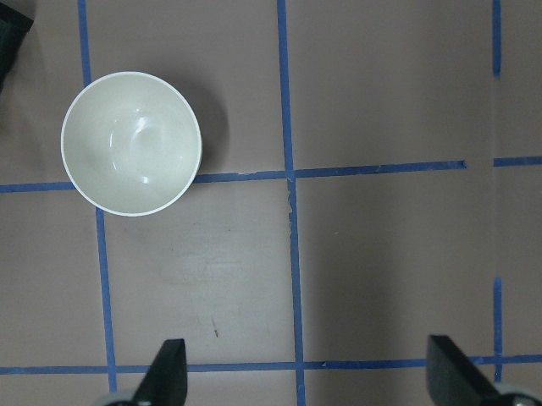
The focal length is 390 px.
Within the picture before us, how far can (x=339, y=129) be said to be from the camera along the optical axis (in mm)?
462

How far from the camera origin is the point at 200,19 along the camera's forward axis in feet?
1.510

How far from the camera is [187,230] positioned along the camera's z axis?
48.3cm

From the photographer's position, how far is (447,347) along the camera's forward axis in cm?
13.3

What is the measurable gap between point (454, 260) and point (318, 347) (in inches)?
7.68

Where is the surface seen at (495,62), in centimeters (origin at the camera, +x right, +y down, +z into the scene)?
(25.2, -16.0, 44.5)

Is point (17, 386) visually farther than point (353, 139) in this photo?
Yes

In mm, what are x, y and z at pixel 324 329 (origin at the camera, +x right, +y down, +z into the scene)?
(62, 157, 483)

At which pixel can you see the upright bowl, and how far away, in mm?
[131, 144], 473 mm

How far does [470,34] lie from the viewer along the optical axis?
445 millimetres

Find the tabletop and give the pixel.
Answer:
(390, 255)

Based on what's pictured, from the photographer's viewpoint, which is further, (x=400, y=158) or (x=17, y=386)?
(x=17, y=386)

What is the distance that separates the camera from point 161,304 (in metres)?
0.492

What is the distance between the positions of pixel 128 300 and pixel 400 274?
339mm

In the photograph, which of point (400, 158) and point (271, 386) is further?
point (271, 386)

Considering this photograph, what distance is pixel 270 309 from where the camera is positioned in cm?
48.5

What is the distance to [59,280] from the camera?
0.497m

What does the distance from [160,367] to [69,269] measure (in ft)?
1.431

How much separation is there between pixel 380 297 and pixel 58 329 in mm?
410
